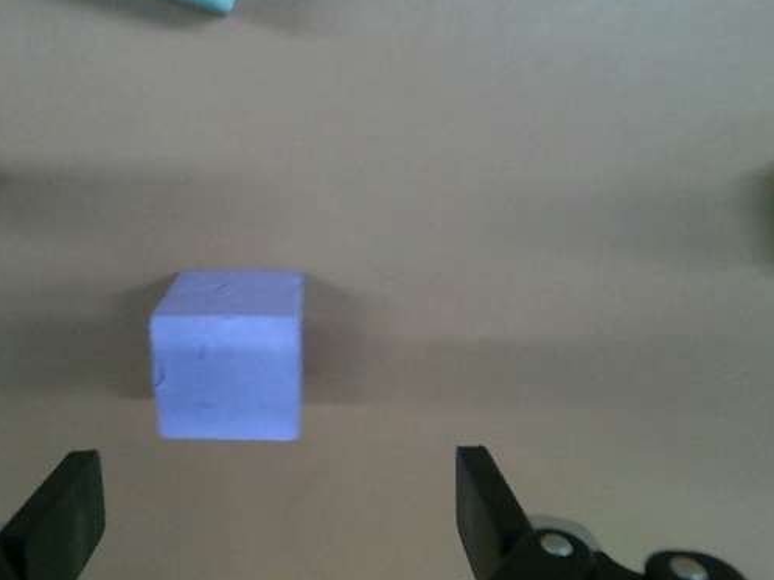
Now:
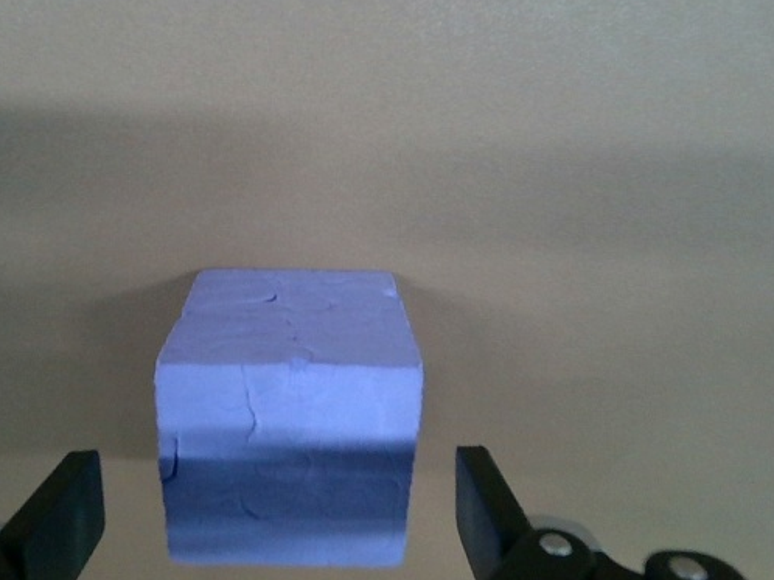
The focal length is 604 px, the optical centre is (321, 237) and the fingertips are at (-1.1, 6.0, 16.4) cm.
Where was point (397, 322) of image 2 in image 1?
[293, 294]
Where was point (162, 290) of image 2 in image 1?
[157, 284]
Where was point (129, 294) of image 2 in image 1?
[137, 287]
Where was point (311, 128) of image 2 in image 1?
[253, 178]
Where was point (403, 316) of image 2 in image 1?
[299, 291]
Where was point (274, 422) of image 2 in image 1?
[216, 349]
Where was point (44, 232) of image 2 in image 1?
[86, 247]
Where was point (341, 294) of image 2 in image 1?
[265, 282]
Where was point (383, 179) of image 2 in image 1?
[296, 211]
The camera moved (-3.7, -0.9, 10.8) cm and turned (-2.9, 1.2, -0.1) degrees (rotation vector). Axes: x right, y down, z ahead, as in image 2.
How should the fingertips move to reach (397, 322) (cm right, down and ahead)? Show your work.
In image 1: (293, 294)
Lens distortion: small
With the camera's turn undone = (293, 294) rotated by (2.9, -1.2, 0.1) degrees = (280, 263)
Shift in x = 280 - 397 = -117 px
Pixels from centre = 280 - 321 = -41 px
Depth = (focal length × move right - pixels from centre × move ahead) / shift = (604 × (-3.7) - (-41) × 10.8) / (-117) = (-2234.8 - (-442.8)) / (-117) = -1792 / (-117) = 15.3 cm
Right of the camera = (x - centre x) × depth / focal length = (397 - 321) × 15.3 / 604 = 1.9 cm
Down from the camera = (y - centre y) × depth / focal length = (322 - 237) × 15.3 / 604 = 2.2 cm
From the fingertips = (right, down, depth) - fingertips = (1.9, 2.2, 15.3) - (-1.1, 6.0, 16.4) = (3.0, -3.8, -1.1) cm
Between the fingers? no
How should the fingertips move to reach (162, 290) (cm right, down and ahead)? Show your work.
In image 1: (157, 284)
Lens distortion: small
With the camera's turn undone = (157, 284) rotated by (2.9, -1.2, 0.1) degrees = (144, 253)
Shift in y = 253 - 290 = -37 px
Pixels from centre = 253 - 237 = 16 px
Depth = (focal length × move down - pixels from centre × move ahead) / shift = (604 × (-0.9) - 16 × 10.8) / (-37) = (-543.6 - 172.8) / (-37) = -716.4 / (-37) = 19.4 cm
Right of the camera = (x - centre x) × depth / focal length = (162 - 321) × 19.4 / 604 = -5.1 cm
Down from the camera = (y - centre y) × depth / focal length = (290 - 237) × 19.4 / 604 = 1.7 cm
From the fingertips = (right, down, depth) - fingertips = (-5.1, 1.7, 19.4) - (-1.1, 6.0, 16.4) = (-4.0, -4.3, 3.0) cm
Between the fingers? no
